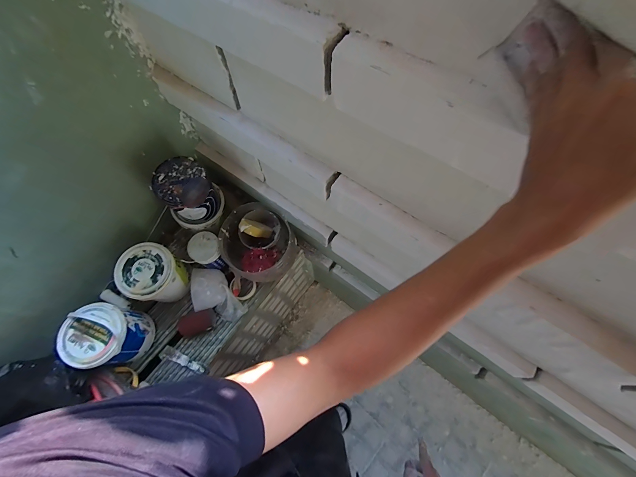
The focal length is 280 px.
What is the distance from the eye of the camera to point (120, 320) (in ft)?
2.62

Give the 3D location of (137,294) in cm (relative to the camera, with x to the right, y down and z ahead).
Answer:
(-53.7, 16.6, 83.3)

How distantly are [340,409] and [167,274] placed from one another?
0.97m

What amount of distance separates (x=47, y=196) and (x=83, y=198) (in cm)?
7.5

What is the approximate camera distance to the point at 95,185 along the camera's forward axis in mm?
770

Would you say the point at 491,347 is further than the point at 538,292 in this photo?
Yes

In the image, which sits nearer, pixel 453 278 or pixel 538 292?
pixel 453 278

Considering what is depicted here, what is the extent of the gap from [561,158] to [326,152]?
1.443 feet

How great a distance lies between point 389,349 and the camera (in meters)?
0.27

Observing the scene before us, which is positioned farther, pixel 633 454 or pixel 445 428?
pixel 445 428

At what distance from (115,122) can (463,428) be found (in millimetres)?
1709

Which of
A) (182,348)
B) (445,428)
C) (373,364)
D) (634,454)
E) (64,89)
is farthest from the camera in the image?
(445,428)

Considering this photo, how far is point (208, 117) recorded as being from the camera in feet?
2.31

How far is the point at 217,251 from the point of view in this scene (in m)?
0.93

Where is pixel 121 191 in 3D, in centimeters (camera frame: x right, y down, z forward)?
(-58.7, -13.9, 83.8)

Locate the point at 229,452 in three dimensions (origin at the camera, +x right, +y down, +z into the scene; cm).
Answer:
(-6.4, 15.5, 20.3)

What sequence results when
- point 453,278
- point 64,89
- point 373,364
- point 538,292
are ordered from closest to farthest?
point 453,278 → point 373,364 → point 538,292 → point 64,89

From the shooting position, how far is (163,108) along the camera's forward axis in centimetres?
78.9

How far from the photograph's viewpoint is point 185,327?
96.4cm

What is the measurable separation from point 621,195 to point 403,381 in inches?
54.16

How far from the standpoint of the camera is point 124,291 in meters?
0.83

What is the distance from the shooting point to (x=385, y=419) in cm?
127.7

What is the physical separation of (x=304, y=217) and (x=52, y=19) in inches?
25.88
